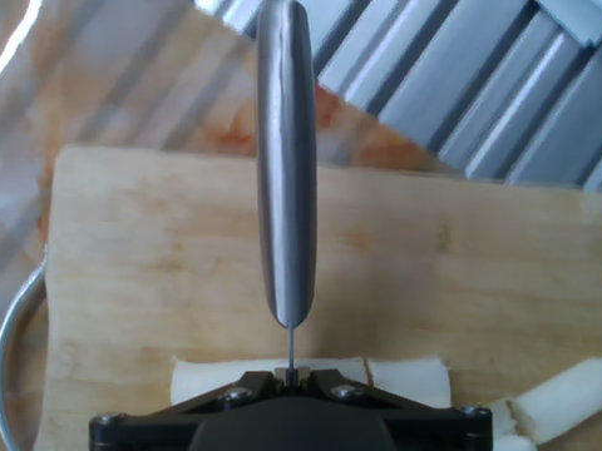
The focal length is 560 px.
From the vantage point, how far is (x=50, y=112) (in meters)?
0.309

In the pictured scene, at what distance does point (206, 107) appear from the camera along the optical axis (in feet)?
1.020

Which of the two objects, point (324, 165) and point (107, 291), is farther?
point (324, 165)

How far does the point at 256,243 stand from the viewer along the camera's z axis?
292mm

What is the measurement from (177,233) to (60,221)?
2.34 inches

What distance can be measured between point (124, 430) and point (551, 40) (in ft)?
1.007

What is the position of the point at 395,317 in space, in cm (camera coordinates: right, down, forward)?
(4.9, 4.8, 29.4)

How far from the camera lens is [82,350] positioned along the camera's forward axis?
0.955ft

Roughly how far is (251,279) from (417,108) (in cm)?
13.2

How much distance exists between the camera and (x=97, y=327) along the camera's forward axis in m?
0.291

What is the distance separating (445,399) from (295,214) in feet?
0.541

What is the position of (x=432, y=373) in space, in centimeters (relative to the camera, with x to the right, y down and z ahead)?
(6.5, 7.4, 28.3)

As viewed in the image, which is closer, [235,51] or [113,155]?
[113,155]

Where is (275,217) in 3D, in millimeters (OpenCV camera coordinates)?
(-7, -2, 158)

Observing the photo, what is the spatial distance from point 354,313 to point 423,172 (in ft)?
0.288

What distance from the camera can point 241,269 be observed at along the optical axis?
292 mm

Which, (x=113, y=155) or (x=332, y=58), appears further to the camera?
(x=332, y=58)

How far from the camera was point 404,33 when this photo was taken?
0.316 m

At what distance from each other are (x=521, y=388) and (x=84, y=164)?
0.832 feet

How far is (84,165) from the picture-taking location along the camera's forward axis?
0.955ft

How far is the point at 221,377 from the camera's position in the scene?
0.865ft
